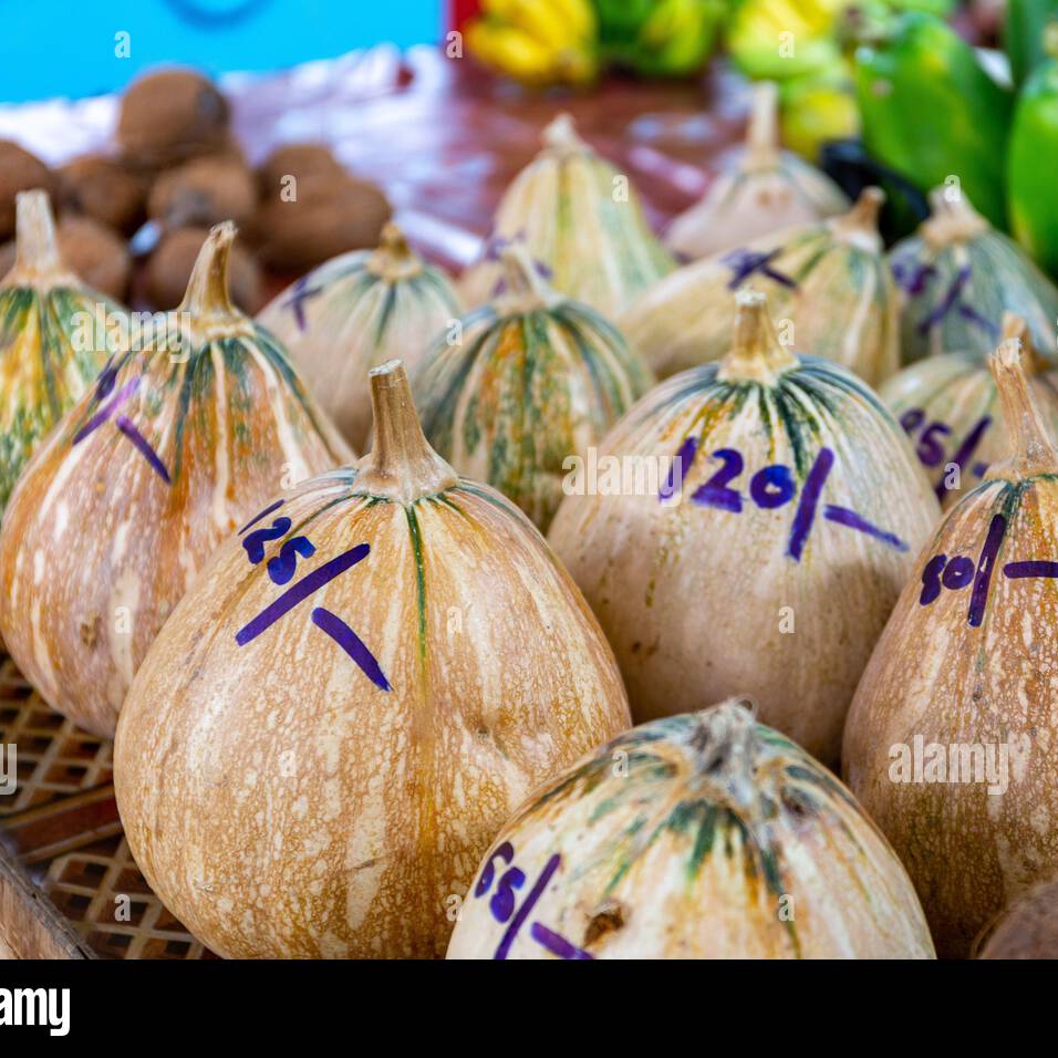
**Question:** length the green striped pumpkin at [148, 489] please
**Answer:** 265 mm

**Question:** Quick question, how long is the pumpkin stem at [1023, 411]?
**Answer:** 78 mm

